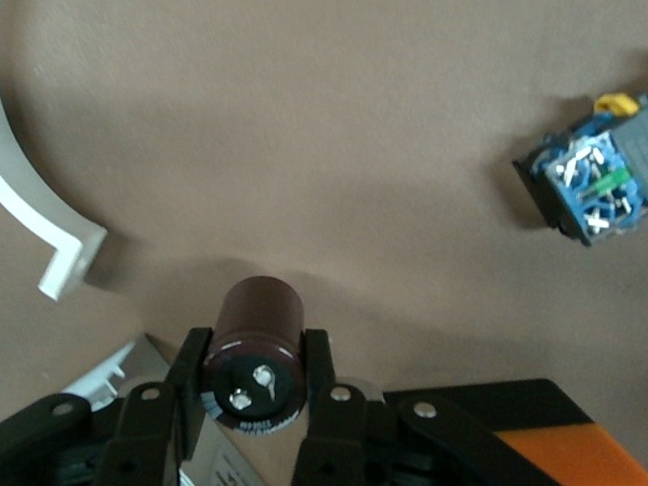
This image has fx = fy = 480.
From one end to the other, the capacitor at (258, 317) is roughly 4.9 cm.
